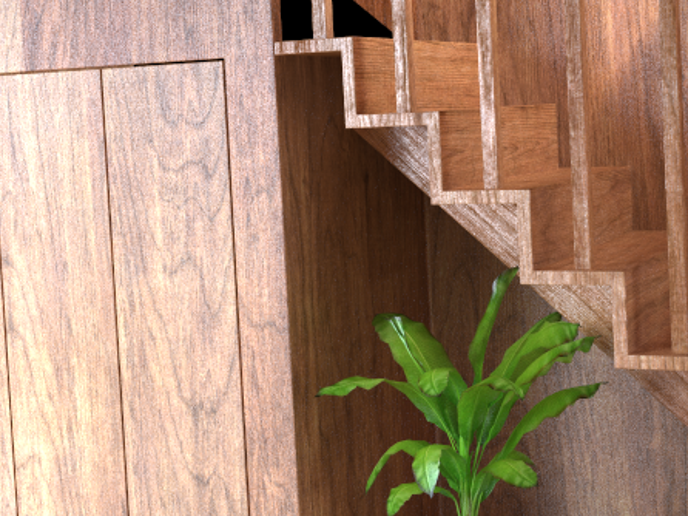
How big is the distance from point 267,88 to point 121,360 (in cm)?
80

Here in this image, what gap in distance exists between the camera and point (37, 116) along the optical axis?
3.50 m

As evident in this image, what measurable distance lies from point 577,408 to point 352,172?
3.09ft

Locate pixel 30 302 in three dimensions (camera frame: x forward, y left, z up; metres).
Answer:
(3.58, 0.81, -0.11)

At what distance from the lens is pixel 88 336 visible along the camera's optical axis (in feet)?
11.5

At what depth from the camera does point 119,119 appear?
3384 mm

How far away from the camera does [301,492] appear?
3296 mm

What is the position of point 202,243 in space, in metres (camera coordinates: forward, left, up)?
(3.32, 0.34, 0.04)

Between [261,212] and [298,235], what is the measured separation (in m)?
0.11

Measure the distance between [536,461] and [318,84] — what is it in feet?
4.22

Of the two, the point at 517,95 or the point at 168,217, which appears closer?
the point at 168,217

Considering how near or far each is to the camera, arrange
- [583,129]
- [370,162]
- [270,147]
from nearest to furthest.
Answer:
[583,129] → [270,147] → [370,162]

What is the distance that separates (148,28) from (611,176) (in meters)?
1.23

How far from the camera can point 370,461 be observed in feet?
11.9

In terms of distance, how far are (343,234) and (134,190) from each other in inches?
20.9

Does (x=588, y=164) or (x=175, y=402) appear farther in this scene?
(x=175, y=402)

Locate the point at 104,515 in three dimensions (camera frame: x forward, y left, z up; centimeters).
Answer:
(355, 61, -65)

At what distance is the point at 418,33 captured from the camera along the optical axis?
3890mm

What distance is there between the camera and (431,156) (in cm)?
302

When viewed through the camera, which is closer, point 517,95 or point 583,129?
point 583,129

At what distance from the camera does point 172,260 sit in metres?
3.36

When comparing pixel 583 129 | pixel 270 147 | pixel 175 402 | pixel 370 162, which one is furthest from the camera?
pixel 370 162

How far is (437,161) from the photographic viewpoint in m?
3.01
